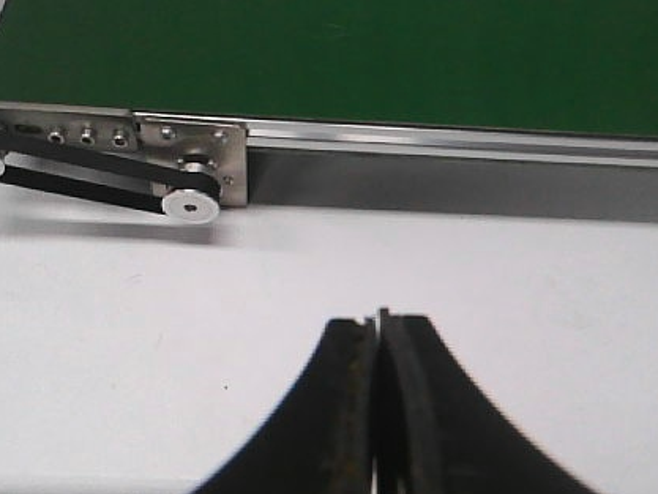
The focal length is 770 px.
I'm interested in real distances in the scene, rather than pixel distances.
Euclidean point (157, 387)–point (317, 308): 8.4 cm.
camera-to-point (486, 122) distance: 37.0 cm.
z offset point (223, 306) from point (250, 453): 30.9 cm.
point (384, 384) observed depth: 11.1 cm.
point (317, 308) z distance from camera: 39.2 cm.
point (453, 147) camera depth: 37.3 cm.
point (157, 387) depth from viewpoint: 36.7 cm.
